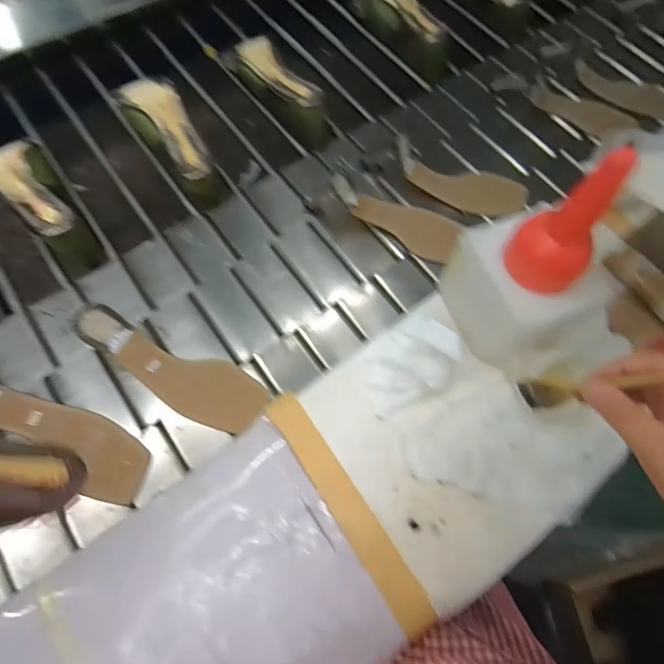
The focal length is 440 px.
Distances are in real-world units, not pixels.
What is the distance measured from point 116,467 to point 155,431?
5.3 cm

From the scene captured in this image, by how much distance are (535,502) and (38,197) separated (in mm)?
689

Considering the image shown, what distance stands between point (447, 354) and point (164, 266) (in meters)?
0.388

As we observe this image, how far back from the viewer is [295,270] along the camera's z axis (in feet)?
1.973

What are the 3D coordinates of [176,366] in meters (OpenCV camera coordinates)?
(-0.183, 0.041, 0.527)

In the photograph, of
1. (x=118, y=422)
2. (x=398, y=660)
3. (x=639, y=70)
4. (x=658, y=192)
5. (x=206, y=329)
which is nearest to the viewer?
(x=658, y=192)

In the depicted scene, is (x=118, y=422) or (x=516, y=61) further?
(x=516, y=61)

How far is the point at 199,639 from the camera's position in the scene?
15.50 inches

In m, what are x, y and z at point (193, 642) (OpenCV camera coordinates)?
(-0.121, 0.274, 0.393)

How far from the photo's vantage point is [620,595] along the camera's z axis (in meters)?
0.620

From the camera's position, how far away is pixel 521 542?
1.367 ft

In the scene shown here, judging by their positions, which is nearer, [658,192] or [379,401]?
[658,192]

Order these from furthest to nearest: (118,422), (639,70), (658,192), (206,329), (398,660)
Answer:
(639,70) > (206,329) > (118,422) > (398,660) > (658,192)

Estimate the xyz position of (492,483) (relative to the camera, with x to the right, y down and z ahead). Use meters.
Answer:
(0.161, 0.151, 0.441)

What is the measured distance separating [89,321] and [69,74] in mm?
542

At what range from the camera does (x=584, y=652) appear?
558 millimetres

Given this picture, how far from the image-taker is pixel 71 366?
0.540m

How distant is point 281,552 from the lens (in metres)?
0.411

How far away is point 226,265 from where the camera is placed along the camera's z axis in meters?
0.602

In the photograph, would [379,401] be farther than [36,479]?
Yes

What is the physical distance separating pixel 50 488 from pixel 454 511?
346 mm

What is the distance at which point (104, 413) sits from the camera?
1.700 ft

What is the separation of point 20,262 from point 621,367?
3.269 ft
